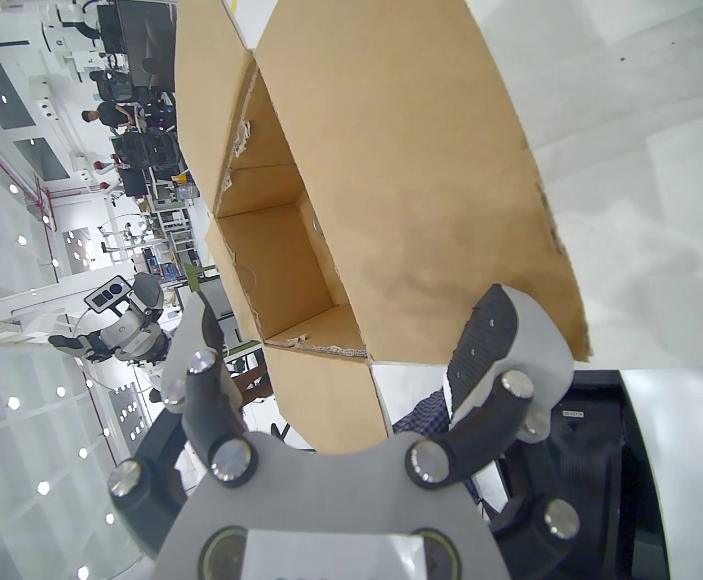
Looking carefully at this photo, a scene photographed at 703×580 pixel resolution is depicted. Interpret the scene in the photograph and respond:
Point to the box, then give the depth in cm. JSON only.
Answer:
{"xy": [383, 164], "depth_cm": 13.5}

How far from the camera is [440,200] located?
121 mm

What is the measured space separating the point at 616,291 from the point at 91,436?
774.2cm

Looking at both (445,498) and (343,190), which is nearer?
(445,498)

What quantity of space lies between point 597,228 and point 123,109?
548.6cm

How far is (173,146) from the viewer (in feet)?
12.76

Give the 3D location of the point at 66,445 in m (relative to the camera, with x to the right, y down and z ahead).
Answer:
(-4.995, 3.026, 4.320)

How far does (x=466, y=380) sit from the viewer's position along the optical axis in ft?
0.27

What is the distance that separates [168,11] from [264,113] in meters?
4.28

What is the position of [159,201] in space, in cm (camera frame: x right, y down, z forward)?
(-322.6, -138.0, 456.4)

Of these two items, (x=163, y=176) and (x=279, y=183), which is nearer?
(x=279, y=183)

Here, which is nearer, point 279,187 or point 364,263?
point 364,263

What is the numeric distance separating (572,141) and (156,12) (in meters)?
4.43

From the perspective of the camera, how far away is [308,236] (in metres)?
0.48

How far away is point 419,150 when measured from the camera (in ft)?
0.40

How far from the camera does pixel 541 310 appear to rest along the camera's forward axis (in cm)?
8.0

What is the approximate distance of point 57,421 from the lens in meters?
4.40

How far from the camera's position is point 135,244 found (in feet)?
17.77
